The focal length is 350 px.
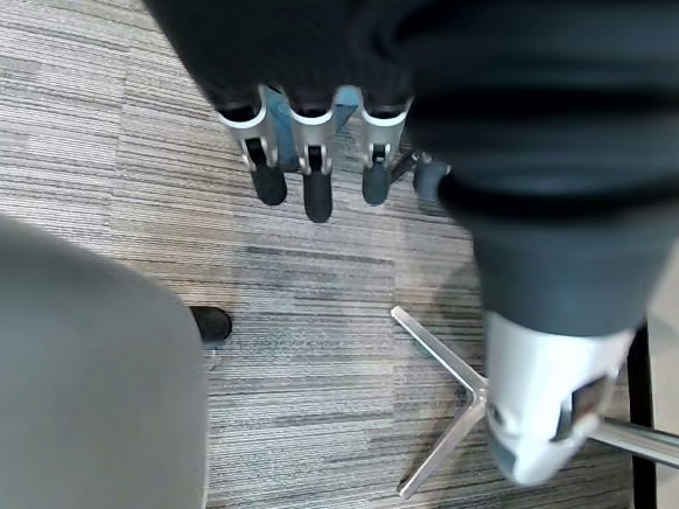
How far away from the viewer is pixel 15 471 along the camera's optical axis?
99mm

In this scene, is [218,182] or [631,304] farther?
[218,182]

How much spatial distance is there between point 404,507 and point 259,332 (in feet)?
1.294

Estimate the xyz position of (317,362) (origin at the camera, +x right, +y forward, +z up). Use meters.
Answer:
(-0.036, 0.580, -0.180)

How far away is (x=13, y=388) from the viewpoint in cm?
10.5

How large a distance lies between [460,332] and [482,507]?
0.327 meters

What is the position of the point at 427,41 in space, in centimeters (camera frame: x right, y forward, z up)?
(1.1, 4.4, 2.6)

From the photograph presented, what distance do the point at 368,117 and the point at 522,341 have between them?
0.086 m

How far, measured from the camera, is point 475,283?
2.307 ft

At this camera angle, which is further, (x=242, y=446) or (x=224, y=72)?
(x=242, y=446)

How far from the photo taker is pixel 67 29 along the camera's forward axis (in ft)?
1.800

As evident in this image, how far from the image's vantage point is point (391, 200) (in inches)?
26.61

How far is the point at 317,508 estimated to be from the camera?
21.36 inches

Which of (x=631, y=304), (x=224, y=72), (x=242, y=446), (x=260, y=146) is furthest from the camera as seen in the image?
(x=242, y=446)

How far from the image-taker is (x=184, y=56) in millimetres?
77

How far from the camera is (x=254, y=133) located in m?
0.140

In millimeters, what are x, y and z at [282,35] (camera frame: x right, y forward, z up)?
(-7, 49, 29)

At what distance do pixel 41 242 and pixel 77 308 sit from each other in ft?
0.096

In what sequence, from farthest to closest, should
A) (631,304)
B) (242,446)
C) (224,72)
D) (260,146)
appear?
(242,446)
(260,146)
(224,72)
(631,304)

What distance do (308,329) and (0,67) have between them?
573mm

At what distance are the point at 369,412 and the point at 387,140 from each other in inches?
22.08

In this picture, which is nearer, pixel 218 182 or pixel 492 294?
pixel 492 294

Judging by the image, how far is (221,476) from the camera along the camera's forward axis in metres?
0.509
